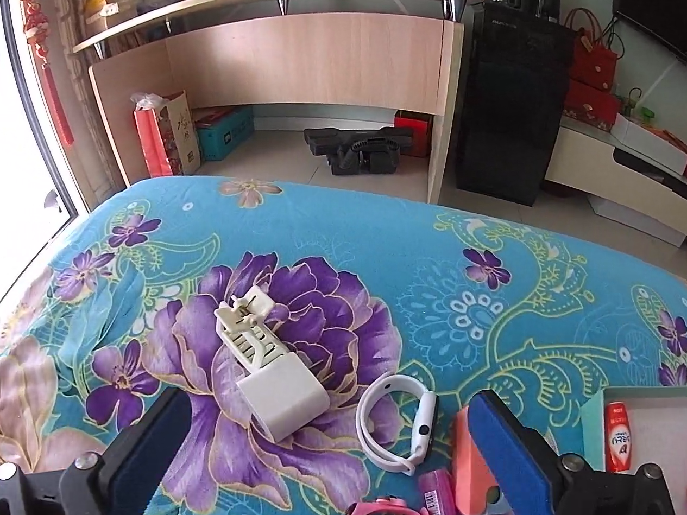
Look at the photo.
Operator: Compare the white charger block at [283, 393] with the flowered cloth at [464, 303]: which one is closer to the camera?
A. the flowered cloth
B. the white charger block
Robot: B. the white charger block
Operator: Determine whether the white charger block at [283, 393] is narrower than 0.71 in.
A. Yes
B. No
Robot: B. No
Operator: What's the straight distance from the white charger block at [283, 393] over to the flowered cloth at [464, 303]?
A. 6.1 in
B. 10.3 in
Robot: A. 6.1 in
